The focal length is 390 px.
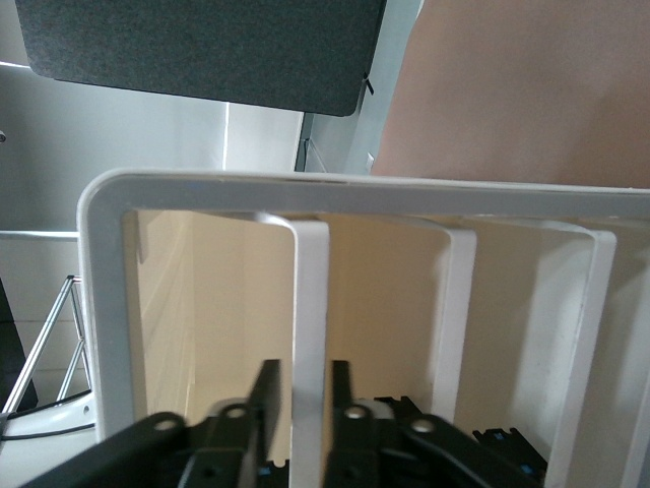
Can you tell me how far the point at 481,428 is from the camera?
24.1 cm

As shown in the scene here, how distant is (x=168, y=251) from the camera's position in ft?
0.661

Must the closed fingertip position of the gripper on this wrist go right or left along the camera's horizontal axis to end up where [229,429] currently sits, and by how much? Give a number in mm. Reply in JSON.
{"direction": "left", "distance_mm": 18}

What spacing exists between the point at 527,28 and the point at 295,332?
35.6 centimetres

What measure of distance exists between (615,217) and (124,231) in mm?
197

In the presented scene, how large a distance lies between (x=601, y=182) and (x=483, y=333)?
0.139m

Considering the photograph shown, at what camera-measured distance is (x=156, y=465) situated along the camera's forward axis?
104 mm

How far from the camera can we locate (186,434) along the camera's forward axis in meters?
0.114

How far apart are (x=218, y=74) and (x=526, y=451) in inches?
106.55

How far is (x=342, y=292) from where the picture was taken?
270 mm

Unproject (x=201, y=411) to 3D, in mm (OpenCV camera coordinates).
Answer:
(-104, 134, 323)

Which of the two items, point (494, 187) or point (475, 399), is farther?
point (475, 399)

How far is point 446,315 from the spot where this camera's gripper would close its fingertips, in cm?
7.0

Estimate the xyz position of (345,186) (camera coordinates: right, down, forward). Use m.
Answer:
(0.006, -0.021, 0.132)

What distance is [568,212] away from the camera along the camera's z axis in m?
0.163

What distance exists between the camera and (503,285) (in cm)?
22.9

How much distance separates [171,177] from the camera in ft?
0.385

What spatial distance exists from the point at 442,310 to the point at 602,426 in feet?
0.534

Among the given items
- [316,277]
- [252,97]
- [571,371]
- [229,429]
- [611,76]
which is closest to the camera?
[229,429]

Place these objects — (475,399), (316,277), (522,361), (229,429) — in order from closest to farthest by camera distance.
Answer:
(229,429) < (316,277) < (522,361) < (475,399)

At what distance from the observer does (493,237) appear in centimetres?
23.1

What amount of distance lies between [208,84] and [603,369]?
2712mm

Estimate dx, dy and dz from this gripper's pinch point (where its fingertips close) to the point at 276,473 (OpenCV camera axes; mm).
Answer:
(-14, 43, 19)

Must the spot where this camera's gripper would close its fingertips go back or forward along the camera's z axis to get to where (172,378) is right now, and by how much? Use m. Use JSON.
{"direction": "forward", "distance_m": 0.044}

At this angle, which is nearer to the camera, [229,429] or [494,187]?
[229,429]

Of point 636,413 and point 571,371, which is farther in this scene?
point 636,413

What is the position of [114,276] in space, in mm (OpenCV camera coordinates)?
(-65, 8, 119)
